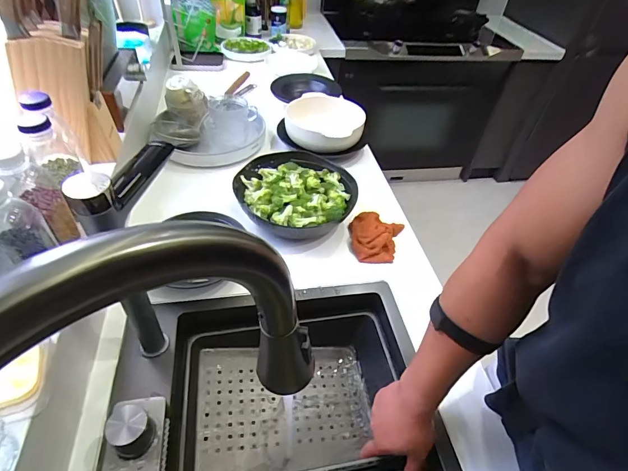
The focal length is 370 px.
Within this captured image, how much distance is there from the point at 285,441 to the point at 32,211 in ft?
1.600

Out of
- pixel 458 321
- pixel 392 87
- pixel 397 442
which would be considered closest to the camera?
pixel 458 321

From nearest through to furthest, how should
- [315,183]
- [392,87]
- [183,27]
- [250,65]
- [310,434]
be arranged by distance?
[310,434]
[315,183]
[183,27]
[250,65]
[392,87]

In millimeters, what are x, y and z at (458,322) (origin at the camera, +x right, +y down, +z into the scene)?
(166, 99, 428)

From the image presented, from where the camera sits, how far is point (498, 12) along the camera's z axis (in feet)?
6.850

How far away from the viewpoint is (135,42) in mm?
1089

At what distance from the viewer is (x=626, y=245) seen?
0.235m

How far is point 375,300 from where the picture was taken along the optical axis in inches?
27.68

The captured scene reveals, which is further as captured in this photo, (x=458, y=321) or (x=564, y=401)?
(x=458, y=321)

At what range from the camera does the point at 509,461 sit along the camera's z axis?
1.647 feet

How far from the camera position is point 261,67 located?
153.2cm

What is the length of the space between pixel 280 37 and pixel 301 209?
1197 mm

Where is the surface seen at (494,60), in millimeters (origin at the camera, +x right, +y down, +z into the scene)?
(876, -849, 1820)

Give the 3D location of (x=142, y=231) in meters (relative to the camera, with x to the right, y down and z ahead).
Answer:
(-0.070, -0.002, 0.153)

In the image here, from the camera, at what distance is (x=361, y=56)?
1.726 m

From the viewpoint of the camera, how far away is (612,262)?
249mm

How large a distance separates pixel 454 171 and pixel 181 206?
6.135 ft

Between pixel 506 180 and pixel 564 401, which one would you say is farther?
pixel 506 180

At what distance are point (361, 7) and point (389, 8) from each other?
0.137 metres

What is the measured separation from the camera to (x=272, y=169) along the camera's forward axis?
33.52 inches

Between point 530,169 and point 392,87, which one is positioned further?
point 530,169

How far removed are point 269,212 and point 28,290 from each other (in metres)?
0.623

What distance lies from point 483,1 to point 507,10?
0.159 metres
